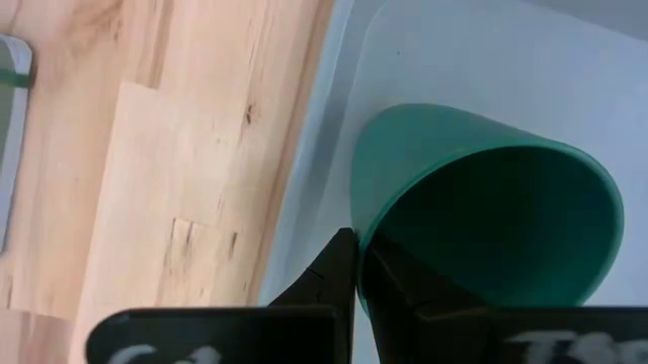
| pixel (215, 46) depth value | 18.7 cm |
| pixel (597, 74) z distance from camera | 19.3 cm |
| pixel (631, 89) camera depth | 19.4 cm |
| true distance pixel (495, 23) to pixel (74, 283) | 29.7 cm |
| est. distance pixel (631, 89) to pixel (597, 74) | 2.2 cm |
